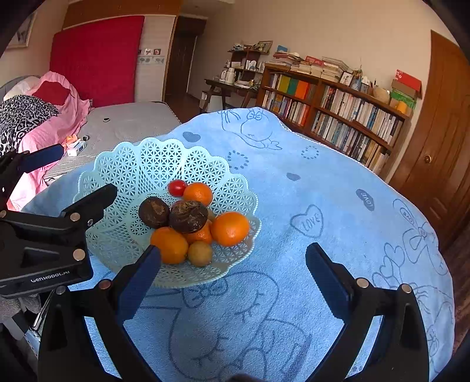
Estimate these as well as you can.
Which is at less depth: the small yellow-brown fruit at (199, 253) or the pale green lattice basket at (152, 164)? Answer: The small yellow-brown fruit is the nearer one.
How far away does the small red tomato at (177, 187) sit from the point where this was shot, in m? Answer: The small red tomato at (177, 187) sits about 0.243 metres away.
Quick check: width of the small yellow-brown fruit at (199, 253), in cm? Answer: Somewhere near 2.4 centimetres.
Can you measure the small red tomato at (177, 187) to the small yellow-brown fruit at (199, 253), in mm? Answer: My estimate is 111 millimetres.
